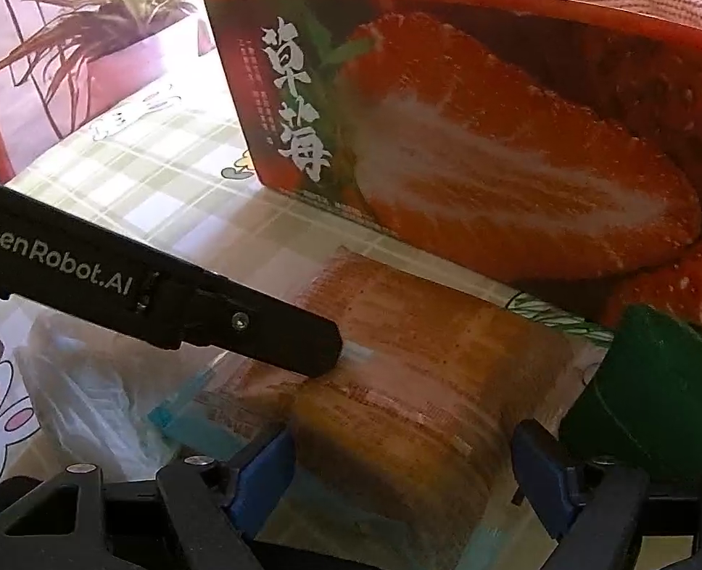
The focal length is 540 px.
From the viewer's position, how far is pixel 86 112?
20.28 inches

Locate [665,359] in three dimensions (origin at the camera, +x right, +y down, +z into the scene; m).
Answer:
(0.088, 0.020, 0.132)

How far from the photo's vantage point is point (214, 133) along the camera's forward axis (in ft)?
1.319

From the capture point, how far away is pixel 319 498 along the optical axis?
14.4 cm

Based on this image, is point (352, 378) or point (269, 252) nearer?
point (352, 378)

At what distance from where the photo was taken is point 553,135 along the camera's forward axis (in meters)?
0.163

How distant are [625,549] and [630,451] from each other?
0.081 meters

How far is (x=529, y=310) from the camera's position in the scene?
0.218 m

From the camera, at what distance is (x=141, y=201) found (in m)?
0.351

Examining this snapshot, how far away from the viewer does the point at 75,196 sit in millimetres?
385

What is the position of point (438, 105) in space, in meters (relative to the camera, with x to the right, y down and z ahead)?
(0.031, -0.066, 0.190)

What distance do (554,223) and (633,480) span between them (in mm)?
125

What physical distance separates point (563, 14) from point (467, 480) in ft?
0.429

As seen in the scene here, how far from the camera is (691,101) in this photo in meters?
0.121

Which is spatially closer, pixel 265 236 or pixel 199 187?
pixel 265 236

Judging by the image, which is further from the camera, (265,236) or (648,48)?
(265,236)

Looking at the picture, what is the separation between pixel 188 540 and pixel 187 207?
0.290 m

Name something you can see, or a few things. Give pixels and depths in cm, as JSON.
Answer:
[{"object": "green leaf", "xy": [661, 389], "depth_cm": 12.9}]
